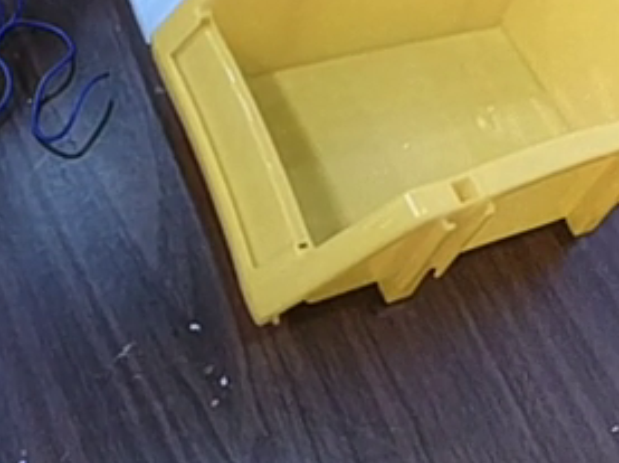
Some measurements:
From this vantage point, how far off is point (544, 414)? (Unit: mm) 266 mm, roughly.
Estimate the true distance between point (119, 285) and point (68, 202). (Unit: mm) Straight line: 39 mm.
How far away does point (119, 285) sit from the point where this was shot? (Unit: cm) About 26.0 cm from the camera.
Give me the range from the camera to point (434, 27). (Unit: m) That's 0.329 m.
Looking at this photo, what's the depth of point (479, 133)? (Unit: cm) The camera is 31.7 cm from point (479, 133).
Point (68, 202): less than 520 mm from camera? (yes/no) Yes
